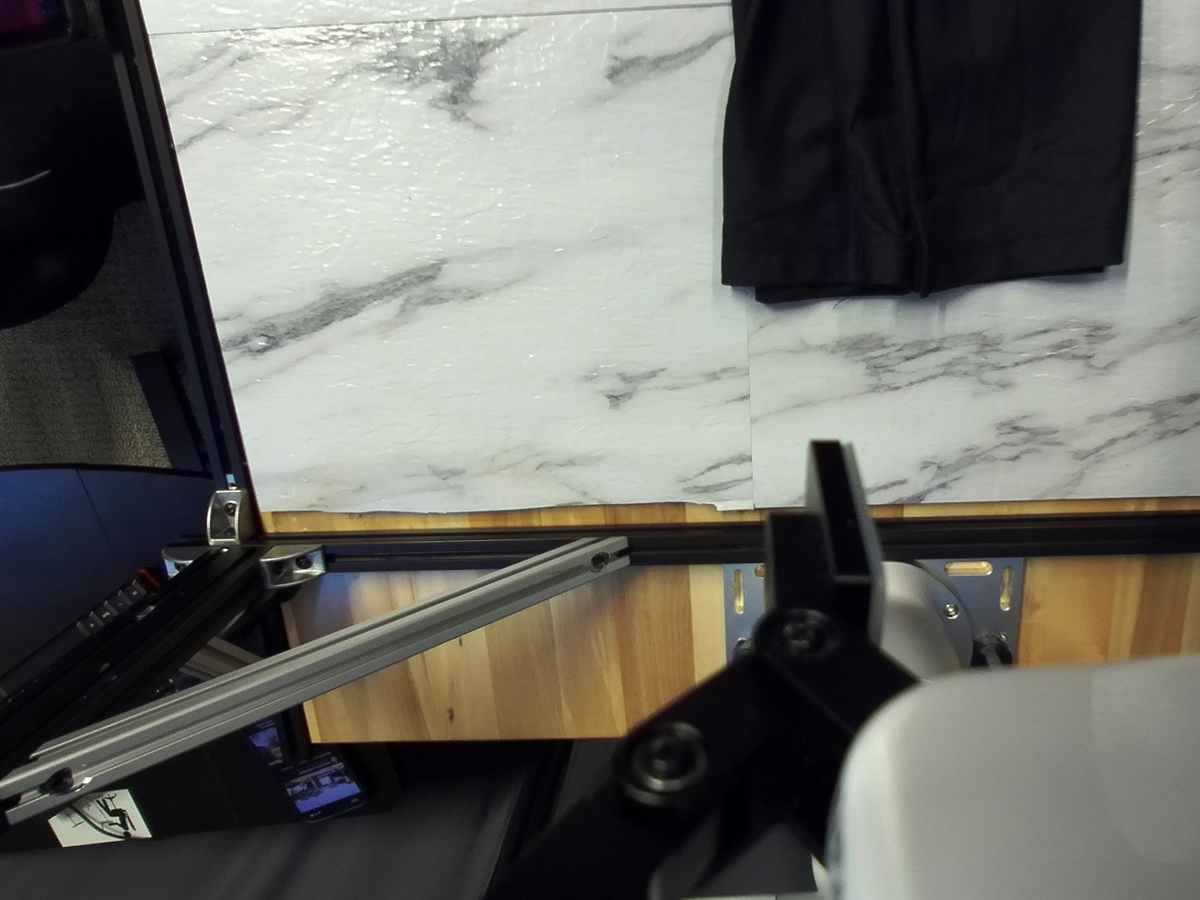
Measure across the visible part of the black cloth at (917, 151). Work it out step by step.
Actual span ≈ 21.0 cm
Opposite edges: (723, 151), (1132, 151)
Span in the image = 1132 - 723 = 409 px
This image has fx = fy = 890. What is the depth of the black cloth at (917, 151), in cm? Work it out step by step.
Depth = focal length * actual span / span in the image = 890 * 21.0 / 409 = 45.7 cm
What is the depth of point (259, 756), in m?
0.860
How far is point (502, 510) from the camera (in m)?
0.548
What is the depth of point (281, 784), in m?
0.868
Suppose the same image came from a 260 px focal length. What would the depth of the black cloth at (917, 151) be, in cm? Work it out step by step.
Depth = focal length * actual span / span in the image = 260 * 21.0 / 409 = 13.3 cm
